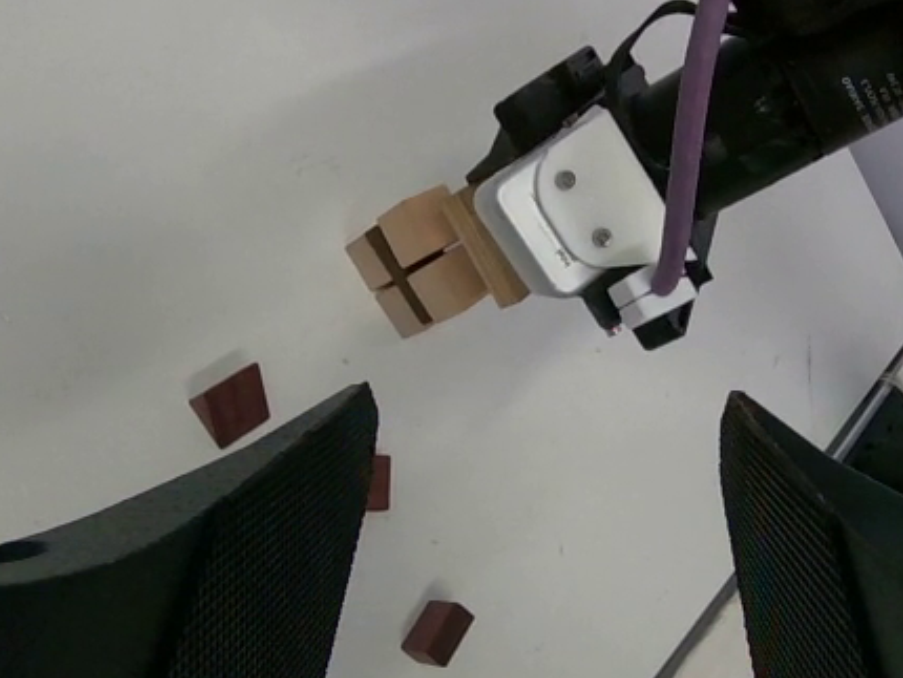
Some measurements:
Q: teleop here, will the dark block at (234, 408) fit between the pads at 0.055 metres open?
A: Yes.
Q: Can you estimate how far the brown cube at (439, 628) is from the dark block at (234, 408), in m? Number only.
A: 0.152
